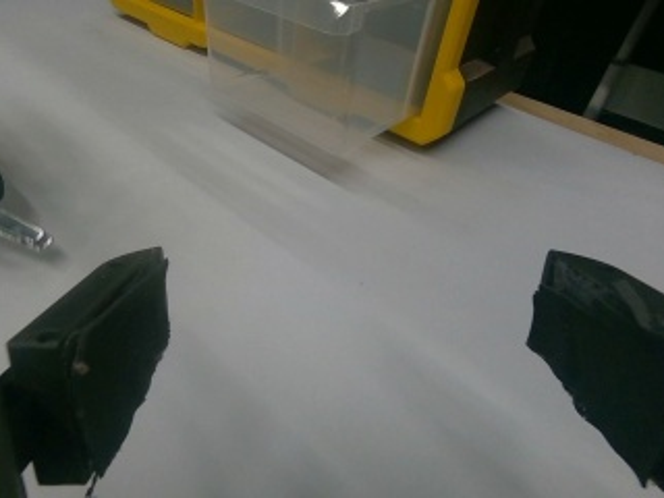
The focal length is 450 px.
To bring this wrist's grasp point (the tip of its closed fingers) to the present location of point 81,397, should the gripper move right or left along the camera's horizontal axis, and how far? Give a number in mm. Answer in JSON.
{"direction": "left", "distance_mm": 37}

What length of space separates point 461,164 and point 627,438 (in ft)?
0.84

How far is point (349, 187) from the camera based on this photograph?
0.27m

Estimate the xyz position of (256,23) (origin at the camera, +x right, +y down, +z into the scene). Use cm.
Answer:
(-4.1, -12.3, 24.2)

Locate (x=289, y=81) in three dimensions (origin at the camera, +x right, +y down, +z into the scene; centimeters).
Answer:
(-2.4, -9.2, 24.8)

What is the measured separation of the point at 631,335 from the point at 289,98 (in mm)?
220

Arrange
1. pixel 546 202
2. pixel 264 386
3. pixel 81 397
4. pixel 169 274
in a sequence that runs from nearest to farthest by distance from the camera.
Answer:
pixel 81 397
pixel 264 386
pixel 169 274
pixel 546 202

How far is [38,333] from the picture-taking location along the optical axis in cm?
6.0

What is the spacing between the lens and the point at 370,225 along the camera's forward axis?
247 millimetres

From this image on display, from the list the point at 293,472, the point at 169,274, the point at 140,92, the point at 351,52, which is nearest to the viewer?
the point at 293,472

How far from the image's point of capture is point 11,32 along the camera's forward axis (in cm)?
39.7

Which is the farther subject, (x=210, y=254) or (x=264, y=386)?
(x=210, y=254)

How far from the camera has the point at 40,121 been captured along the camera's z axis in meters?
0.28

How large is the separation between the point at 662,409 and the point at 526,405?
117 mm

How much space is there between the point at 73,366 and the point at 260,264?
0.503 ft

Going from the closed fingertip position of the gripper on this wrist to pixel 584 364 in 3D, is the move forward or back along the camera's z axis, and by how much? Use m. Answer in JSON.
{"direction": "back", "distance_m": 0.031}

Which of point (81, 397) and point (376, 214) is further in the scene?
point (376, 214)

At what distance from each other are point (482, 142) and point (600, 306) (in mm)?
288

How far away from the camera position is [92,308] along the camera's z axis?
0.07 m

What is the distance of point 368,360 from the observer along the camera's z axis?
7.11 inches

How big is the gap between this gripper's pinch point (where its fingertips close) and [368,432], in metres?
0.07

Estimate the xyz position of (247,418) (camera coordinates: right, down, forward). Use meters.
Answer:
(-0.029, 0.059, 0.155)

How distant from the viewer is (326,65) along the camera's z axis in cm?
22.4

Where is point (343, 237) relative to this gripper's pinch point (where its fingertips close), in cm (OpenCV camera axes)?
(0.4, -1.2, 12.3)

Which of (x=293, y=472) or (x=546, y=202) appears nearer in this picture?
(x=293, y=472)

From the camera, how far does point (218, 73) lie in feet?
0.94

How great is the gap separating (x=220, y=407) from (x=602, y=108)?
165.2 cm
